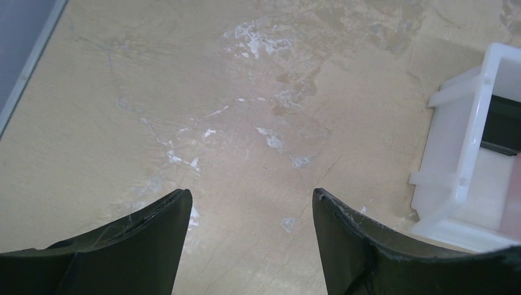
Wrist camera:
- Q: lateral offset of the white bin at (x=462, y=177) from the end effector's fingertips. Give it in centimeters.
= 17.1 right
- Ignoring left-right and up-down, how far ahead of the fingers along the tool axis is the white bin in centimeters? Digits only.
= 4.6
